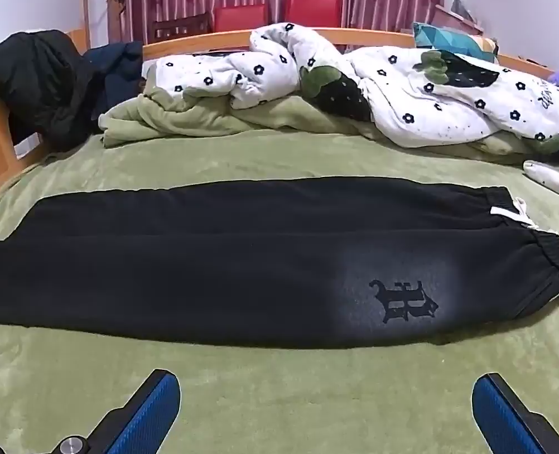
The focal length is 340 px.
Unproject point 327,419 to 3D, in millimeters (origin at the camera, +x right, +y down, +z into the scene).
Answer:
(36, 157, 248)

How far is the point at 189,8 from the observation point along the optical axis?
6.582ft

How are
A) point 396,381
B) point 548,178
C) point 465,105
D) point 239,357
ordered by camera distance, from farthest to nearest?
point 465,105 → point 548,178 → point 239,357 → point 396,381

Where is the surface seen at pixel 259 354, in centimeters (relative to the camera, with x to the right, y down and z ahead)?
(-2.1, 11.9, 30.8)

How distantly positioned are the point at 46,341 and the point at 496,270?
54.6cm

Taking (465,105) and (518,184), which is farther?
(465,105)

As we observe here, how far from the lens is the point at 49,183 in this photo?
0.735 meters

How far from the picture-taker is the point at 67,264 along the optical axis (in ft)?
1.381

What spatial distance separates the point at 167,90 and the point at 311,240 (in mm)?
681

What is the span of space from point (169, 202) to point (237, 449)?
1.402 ft

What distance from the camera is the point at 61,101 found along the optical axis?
821 mm

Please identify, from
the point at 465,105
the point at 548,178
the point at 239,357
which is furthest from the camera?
the point at 465,105

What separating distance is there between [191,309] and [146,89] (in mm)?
863

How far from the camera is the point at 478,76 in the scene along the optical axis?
681 mm

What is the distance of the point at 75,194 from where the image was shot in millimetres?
622

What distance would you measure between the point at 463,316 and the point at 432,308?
35 millimetres

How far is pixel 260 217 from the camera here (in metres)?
0.506

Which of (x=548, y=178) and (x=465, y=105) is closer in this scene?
(x=548, y=178)

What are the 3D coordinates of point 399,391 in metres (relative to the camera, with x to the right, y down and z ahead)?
(0.104, 0.143, 0.263)

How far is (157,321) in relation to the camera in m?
0.339

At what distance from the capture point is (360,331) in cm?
31.1

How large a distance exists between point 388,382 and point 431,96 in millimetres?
684

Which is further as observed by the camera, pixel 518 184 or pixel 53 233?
pixel 518 184
